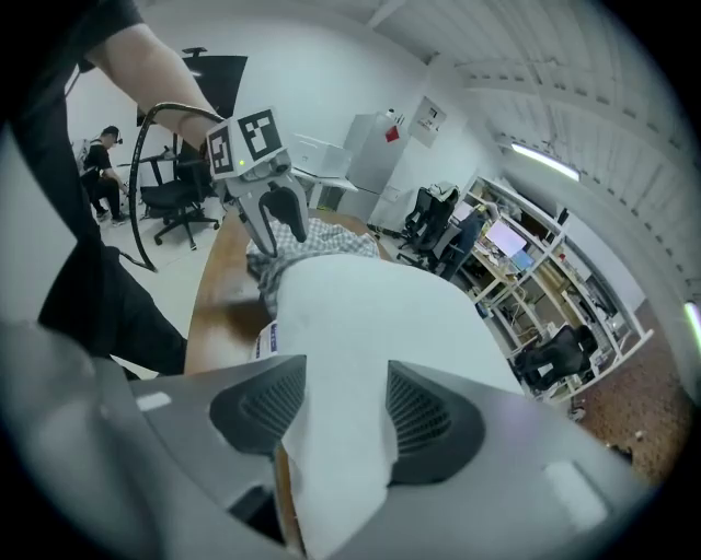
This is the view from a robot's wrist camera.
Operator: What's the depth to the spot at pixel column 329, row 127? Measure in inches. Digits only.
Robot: 58.0
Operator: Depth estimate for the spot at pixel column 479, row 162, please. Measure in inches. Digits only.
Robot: 85.1
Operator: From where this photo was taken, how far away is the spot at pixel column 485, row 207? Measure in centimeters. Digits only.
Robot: 164.5
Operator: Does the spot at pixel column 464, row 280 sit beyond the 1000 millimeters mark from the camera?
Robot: yes
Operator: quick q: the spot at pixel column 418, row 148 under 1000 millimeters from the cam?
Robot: no
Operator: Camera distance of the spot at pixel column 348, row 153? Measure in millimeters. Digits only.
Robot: 1121
